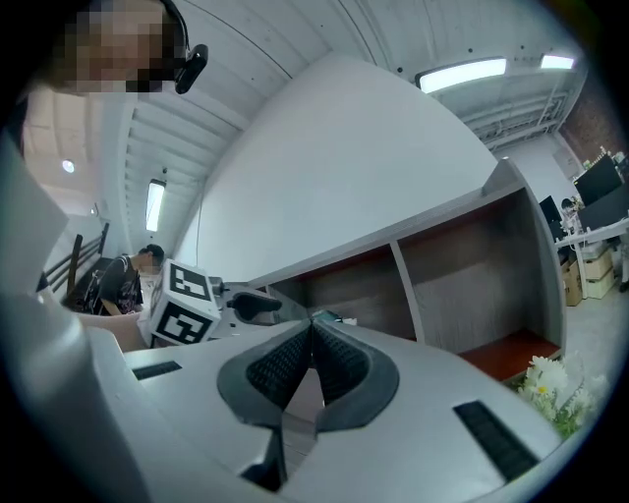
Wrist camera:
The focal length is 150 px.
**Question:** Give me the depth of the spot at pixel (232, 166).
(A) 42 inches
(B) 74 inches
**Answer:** A

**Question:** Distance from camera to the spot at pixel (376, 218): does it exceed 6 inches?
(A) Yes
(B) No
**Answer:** A

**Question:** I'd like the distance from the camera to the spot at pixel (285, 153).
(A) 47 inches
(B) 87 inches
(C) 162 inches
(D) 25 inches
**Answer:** D

